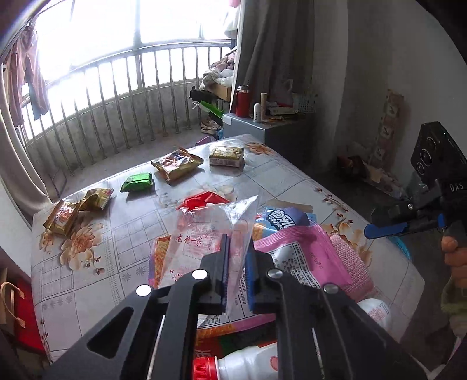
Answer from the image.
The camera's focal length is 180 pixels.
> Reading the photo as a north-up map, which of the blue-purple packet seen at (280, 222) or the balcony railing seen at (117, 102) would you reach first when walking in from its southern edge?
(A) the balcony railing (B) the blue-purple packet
(B)
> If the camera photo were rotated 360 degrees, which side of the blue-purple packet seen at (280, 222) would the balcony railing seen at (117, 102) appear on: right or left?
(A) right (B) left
(B)
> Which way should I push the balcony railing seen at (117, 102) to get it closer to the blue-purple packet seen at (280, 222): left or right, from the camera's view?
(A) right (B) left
(A)
